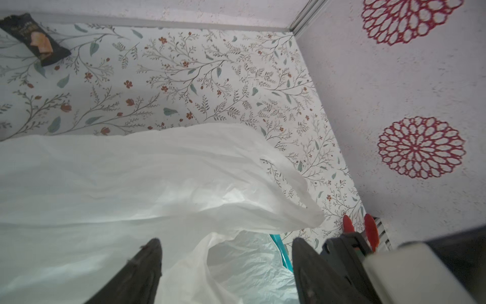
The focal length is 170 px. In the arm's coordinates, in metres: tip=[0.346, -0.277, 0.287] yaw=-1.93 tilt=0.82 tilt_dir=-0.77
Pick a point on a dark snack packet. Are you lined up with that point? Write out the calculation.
Dark snack packet: at (34, 39)
Going straight down, the gripper lands at: (177, 213)
Gap right in the image ≈ -0.259 m
Gap up in the image ≈ 0.269 m
Image right, in the arm's axes = (cos(yaw), sin(yaw)) = (cos(-1.93), sin(-1.93)) = (-0.352, -0.936)
Image up, in the arm's axes = (-sin(yaw), cos(yaw)) = (0.936, -0.352)
Move = gap right · image right + gap up · image up = -0.259 · (-0.352, -0.936) + 0.269 · (0.936, -0.352) = (0.343, 0.148) m
Goal = tip + move = (0.346, -0.277) + (0.343, 0.148) = (0.689, -0.129) m
Distance to move = √(0.343² + 0.148²) = 0.374 m
Lined up (within 0.02 m)? 0.374 ≥ 0.02, so no
